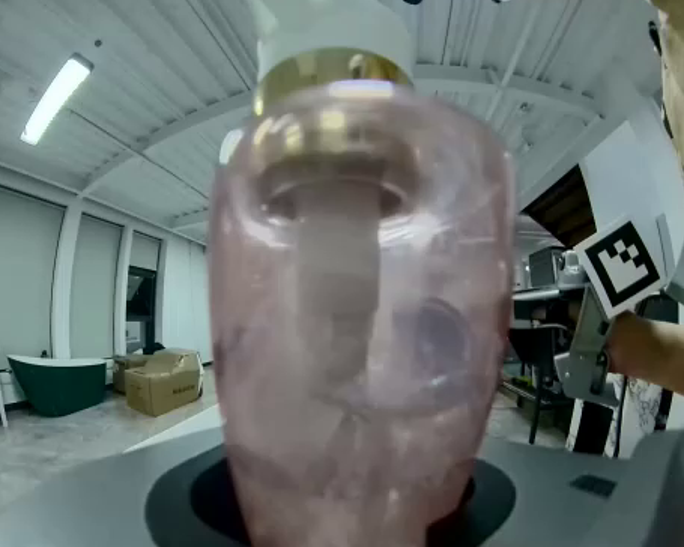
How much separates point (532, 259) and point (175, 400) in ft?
16.178

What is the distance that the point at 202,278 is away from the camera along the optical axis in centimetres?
431.4

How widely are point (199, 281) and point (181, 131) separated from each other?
11.236ft

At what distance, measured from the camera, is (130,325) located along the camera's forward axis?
9.238 ft

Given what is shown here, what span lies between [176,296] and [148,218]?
1.502m

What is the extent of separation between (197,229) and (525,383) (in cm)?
552.8

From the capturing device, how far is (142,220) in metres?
3.019

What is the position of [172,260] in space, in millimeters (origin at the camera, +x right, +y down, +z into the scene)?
(-3120, -331, 3601)

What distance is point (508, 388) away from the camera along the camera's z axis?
201.0 cm

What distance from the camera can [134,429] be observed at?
4.377ft

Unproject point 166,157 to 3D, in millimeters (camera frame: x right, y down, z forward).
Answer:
(-1894, -1366, 2025)

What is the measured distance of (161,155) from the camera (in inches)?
78.02

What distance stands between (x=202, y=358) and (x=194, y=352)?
192.7 cm

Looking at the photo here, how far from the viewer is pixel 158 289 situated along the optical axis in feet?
10.964

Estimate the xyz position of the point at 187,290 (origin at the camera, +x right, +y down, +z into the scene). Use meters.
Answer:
(-3.033, 0.260, 3.895)

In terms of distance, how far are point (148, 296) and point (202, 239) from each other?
153.1 cm

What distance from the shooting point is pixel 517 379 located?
84.06 inches

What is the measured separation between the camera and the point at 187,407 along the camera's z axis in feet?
6.675
